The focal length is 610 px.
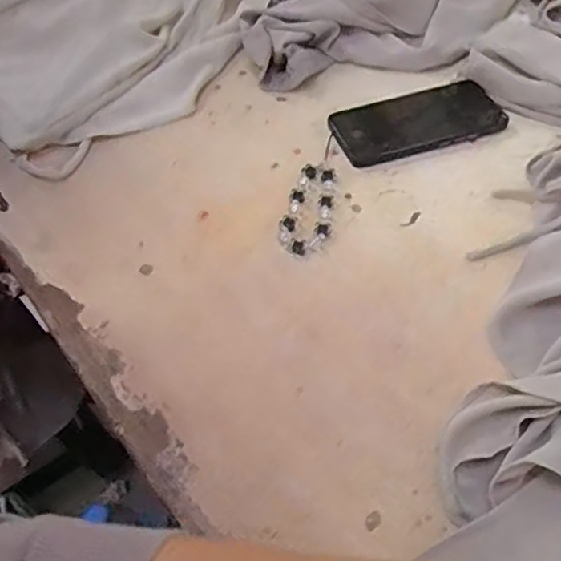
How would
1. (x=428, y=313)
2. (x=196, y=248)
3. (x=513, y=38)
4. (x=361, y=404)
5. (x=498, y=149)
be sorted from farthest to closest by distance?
(x=513, y=38)
(x=498, y=149)
(x=196, y=248)
(x=428, y=313)
(x=361, y=404)

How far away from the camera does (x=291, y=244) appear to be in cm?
51.8

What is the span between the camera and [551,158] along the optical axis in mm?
555

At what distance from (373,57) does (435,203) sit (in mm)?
217

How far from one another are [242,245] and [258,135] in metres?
0.142

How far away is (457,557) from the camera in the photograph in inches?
14.14

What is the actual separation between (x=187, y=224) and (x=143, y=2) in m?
0.354

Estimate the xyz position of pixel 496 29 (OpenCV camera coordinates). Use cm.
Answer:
(22.7, -26.4, 65.5)

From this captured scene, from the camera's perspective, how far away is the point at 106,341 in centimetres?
46.9

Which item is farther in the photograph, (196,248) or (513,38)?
(513,38)

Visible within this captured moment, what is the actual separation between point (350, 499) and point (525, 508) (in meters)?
0.106

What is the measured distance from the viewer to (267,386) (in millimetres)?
444

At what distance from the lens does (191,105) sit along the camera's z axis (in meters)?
0.641

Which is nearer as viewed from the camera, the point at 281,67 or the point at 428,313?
the point at 428,313

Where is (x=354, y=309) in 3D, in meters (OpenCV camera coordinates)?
(0.058, 0.023, 0.481)

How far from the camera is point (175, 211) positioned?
54.8 cm

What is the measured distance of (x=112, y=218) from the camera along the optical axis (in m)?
0.547

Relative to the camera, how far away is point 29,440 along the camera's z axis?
75.5 centimetres

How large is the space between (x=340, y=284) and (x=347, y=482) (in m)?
0.163

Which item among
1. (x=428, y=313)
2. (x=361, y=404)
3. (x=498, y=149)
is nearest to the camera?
(x=361, y=404)

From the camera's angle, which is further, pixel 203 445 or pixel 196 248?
pixel 196 248

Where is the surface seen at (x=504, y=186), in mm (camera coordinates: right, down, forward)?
(201, -85, 558)

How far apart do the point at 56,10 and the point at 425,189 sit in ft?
1.639
